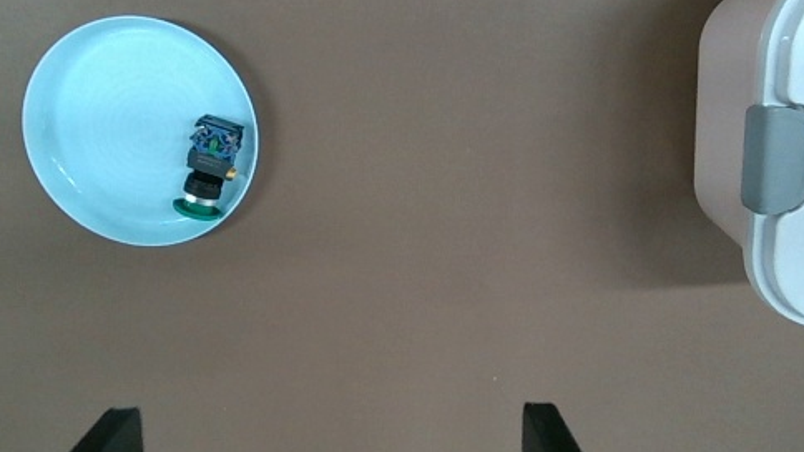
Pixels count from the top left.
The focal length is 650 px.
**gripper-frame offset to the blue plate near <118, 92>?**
Left: 19.6cm, up: 9.6cm, forward: 35.6cm

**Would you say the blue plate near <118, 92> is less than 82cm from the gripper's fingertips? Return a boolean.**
True

